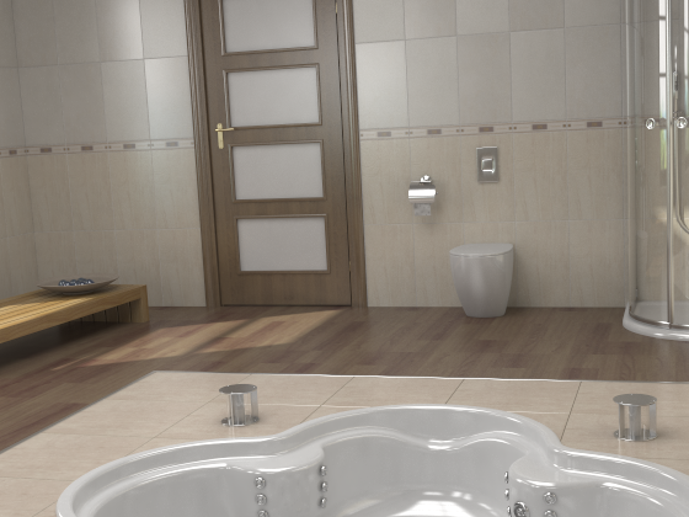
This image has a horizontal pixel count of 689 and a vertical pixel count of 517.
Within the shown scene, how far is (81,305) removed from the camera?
19.5 ft

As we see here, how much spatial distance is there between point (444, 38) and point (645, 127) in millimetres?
1427

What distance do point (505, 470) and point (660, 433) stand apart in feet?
1.92

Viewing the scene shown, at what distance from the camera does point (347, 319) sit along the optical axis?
20.6ft

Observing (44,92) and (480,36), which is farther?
(44,92)

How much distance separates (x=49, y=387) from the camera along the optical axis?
500cm

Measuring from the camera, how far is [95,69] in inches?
273

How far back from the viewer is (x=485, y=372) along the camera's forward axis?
191 inches

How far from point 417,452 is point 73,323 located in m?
3.08

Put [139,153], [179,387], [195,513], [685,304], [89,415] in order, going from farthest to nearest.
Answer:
[139,153]
[685,304]
[179,387]
[89,415]
[195,513]

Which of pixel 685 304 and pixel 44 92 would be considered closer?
pixel 685 304

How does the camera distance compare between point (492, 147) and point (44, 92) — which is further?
point (44, 92)

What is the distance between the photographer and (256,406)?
4279 millimetres

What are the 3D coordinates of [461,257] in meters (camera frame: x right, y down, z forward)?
(0.64, 0.00, 5.91)

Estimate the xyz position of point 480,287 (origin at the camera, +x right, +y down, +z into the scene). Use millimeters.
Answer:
(742, 158, 5956)

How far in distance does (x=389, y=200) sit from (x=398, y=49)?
875mm

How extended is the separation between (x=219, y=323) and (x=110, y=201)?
4.20 feet

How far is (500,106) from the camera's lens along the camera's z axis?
6237 mm

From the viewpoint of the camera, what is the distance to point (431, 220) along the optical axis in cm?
645

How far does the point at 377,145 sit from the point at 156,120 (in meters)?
1.44

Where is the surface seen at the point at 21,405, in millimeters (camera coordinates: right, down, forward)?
(-1395, 635, 4694)

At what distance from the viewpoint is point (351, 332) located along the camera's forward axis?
588 cm

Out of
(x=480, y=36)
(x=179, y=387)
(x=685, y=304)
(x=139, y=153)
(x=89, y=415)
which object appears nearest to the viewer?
(x=89, y=415)
